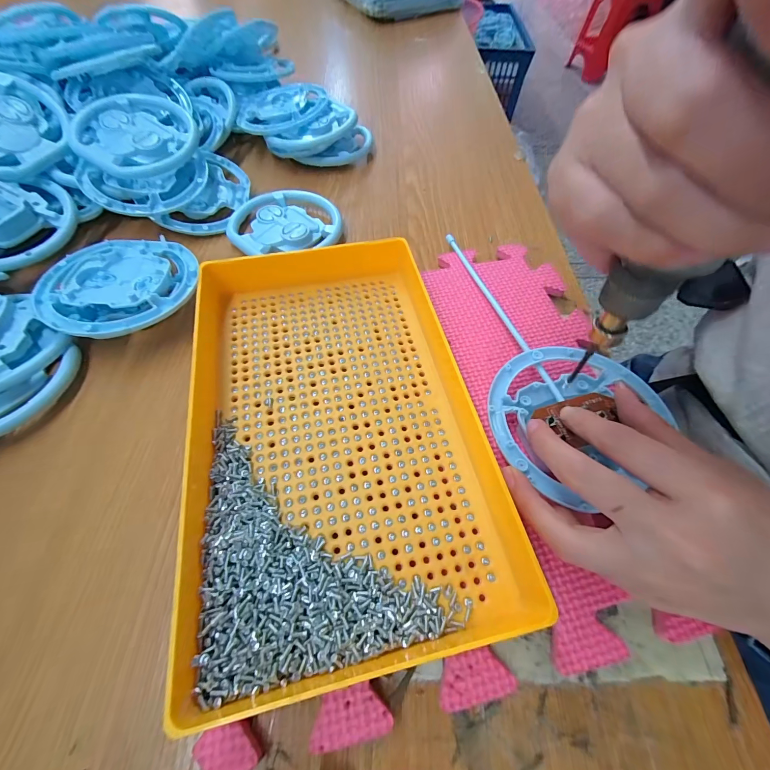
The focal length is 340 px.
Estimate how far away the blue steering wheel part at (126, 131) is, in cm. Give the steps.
Endpoints: (69, 136), (199, 136)
Physical span: about 11.9 cm
Apparent span = 199 - 69 = 130 px
Distance = focal length * physical span / apparent span = 340 * 11.9 / 130 = 31.1 cm
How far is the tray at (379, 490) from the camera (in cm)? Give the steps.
Endpoints: (350, 244), (350, 686)
Physical span: about 27.0 cm
Apparent span = 686 - 244 = 442 px
Distance = focal length * physical span / apparent span = 340 * 27.0 / 442 = 20.8 cm
